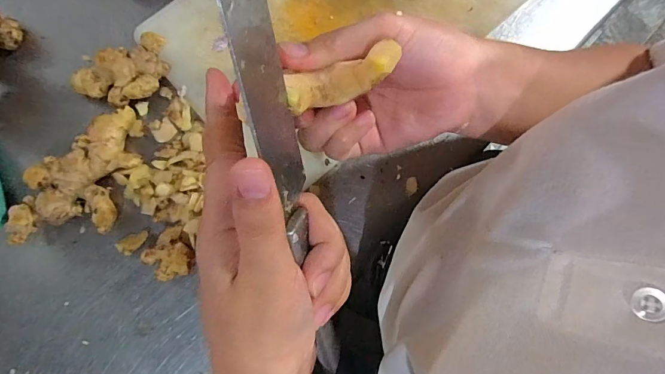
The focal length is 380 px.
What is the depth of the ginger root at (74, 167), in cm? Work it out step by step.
Endpoints: (6, 230), (142, 128)
Physical size ≈ 15.9 cm
Apparent size = √((142 − 6)² + (230 − 128)²) = 170 px
Depth = focal length × physical size / apparent size = 380 × 15.9 / 170 = 35.5 cm
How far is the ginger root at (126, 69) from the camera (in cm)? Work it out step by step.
Endpoints: (71, 80), (165, 42)
Physical size ≈ 10.1 cm
Apparent size = √((165 − 71)² + (80 − 42)²) = 101 px
Depth = focal length × physical size / apparent size = 380 × 10.1 / 101 = 38.0 cm
